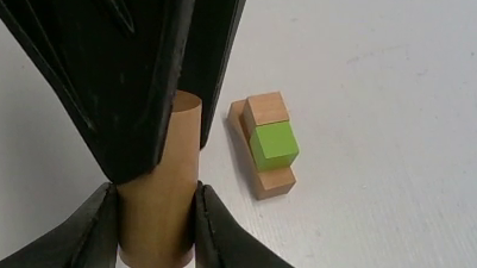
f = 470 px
<question>Working leftmost-first in the camera view, which should be grasped before the other, the tan cylinder near (155, 201) or the lime-green block near (274, 145)? Return JSON.</question>
<answer>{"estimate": "the tan cylinder"}</answer>
<question>Pulling a blind down over this picture from the top, which disappears first: the lime-green block near (274, 145) or the tan cylinder near (155, 201)? Return JSON.</question>
<answer>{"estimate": "the lime-green block"}</answer>
<question>For someone facing the lens head-on, which arm, left or right, could reach the tan cylinder near (155, 201) without crossing their body? Return JSON.</question>
<answer>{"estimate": "right"}</answer>
<question>Scrolling through this picture from its lower end, which of the lime-green block near (274, 145) or the tan cylinder near (155, 201) do you come across first? Return JSON.</question>
<answer>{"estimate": "the tan cylinder"}</answer>
